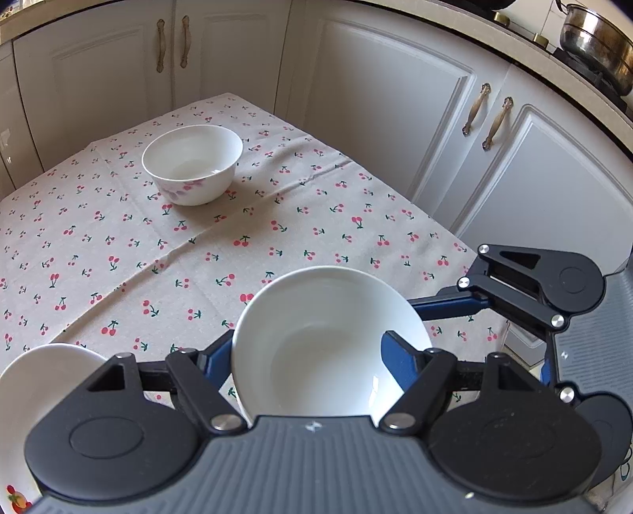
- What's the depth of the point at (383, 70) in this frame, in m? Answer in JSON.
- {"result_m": 0.603}
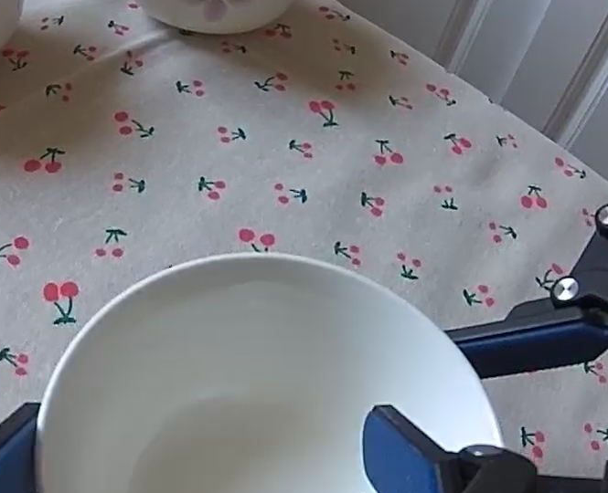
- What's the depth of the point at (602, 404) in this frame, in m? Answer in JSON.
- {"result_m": 0.241}
